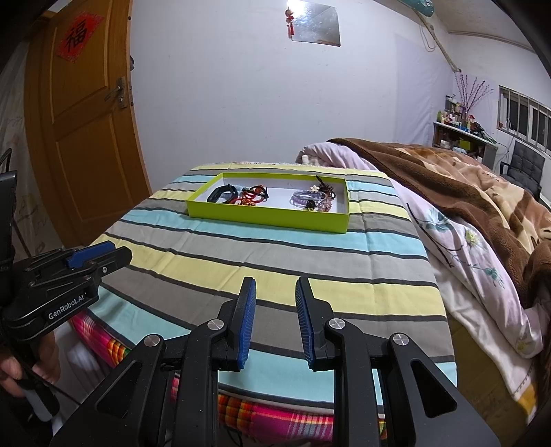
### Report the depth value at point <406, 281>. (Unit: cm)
around 21.9 centimeters

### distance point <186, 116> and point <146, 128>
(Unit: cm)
around 30.1 centimeters

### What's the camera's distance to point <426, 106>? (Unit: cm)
around 147.0 centimeters

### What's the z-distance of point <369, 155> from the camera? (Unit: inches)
around 27.1 inches

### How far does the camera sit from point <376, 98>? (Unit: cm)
around 136.3 centimeters

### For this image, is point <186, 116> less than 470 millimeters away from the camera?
no

